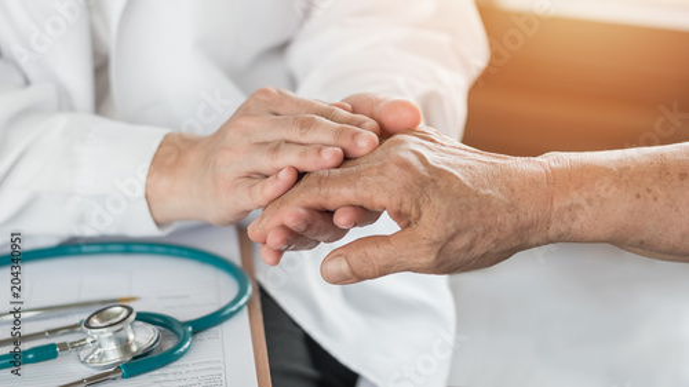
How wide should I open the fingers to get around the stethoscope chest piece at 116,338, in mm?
44 millimeters.
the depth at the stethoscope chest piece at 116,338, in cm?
60.6 centimeters.
